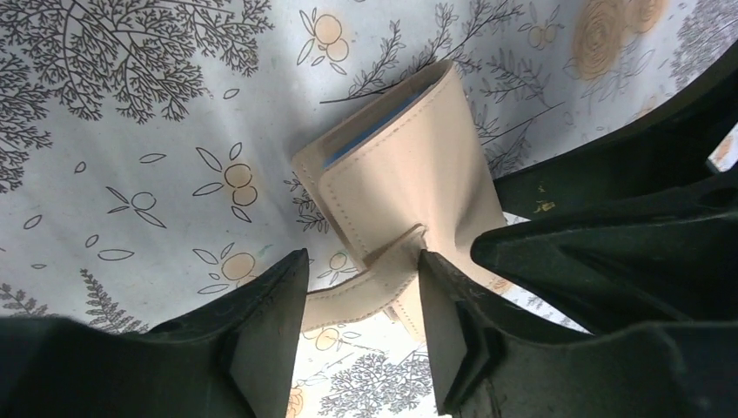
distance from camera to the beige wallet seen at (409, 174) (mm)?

Maybe 136 millimetres.

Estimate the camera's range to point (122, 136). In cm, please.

Its depth is about 11.5 centimetres.

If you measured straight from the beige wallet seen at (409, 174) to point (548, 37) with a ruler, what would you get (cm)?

It comes to 11.2 centimetres.

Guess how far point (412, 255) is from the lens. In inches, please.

Depth: 5.9 inches.

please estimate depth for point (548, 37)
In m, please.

It's about 0.181 metres away.

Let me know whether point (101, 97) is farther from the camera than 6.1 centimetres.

Yes.

